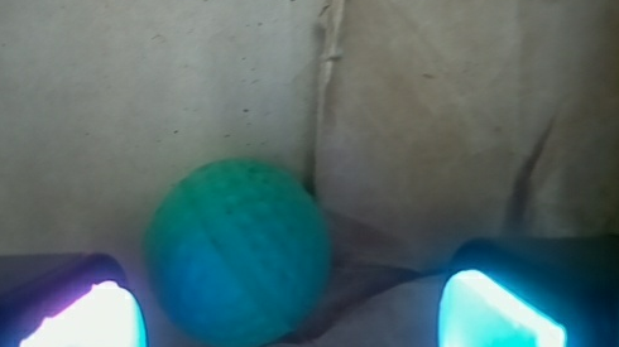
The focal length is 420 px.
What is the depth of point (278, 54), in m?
0.101
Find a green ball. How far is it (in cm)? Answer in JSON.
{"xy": [236, 240], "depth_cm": 7.2}
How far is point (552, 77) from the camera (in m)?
0.102
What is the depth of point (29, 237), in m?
0.098
